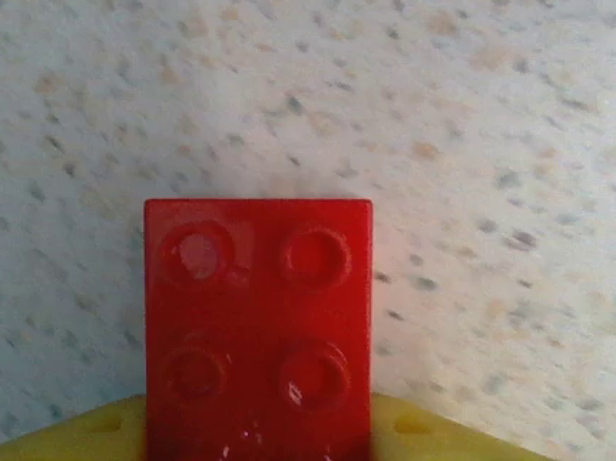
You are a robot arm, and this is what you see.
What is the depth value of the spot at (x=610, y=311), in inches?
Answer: 3.6 in.
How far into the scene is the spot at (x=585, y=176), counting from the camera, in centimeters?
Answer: 9.0 cm.
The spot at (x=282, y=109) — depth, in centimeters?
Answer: 9.4 cm.
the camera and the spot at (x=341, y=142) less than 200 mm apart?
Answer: Yes.
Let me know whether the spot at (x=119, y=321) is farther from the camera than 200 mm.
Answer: No.
